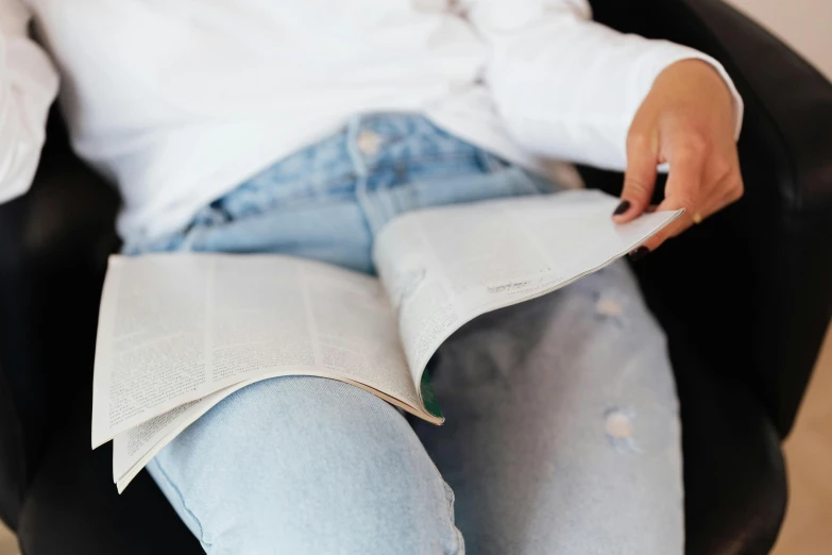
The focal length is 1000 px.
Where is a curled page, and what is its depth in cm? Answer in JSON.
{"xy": [494, 258], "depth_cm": 68.1}
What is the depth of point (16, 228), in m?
0.699
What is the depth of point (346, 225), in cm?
77.8
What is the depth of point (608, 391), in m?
0.718
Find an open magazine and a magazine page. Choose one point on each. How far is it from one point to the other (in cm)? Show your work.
Open magazine: at (330, 309), depth ~ 68.0 cm
Magazine page: at (236, 333), depth ~ 63.7 cm
Difference across the image ~ 5.8 cm
Depth difference = 68.0 - 63.7 = 4.3 cm
Total distance = sqrt(difference across the image**2 + depth difference**2) = sqrt(5.8**2 + 4.3**2) = 7.2 cm
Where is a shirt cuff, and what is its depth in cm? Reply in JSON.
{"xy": [678, 55], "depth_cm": 71.3}
